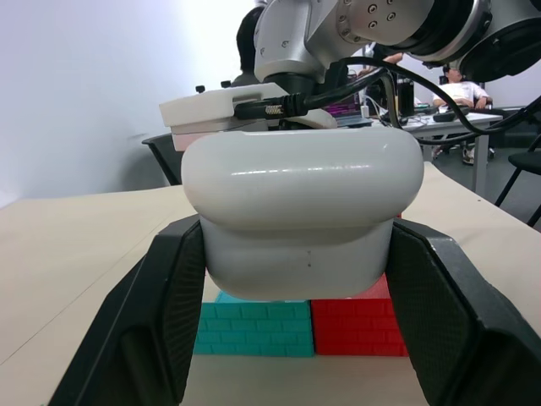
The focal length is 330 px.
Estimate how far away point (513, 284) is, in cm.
24.8
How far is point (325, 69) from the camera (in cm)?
22.1
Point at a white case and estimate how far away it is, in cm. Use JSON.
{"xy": [303, 216], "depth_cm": 7.4}
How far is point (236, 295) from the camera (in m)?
0.090
